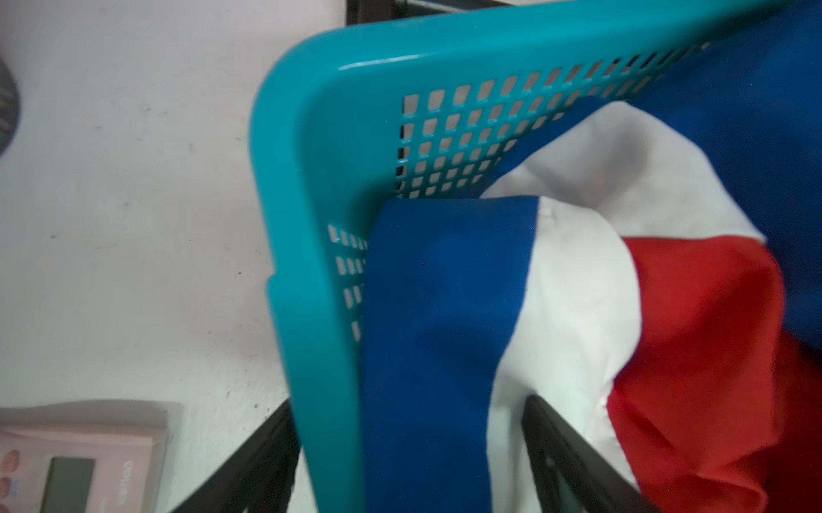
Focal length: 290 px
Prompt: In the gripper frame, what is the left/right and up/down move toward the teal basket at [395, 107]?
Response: Left 0.006 m, then up 0.085 m

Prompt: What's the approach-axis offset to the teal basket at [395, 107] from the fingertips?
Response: 0.051 m

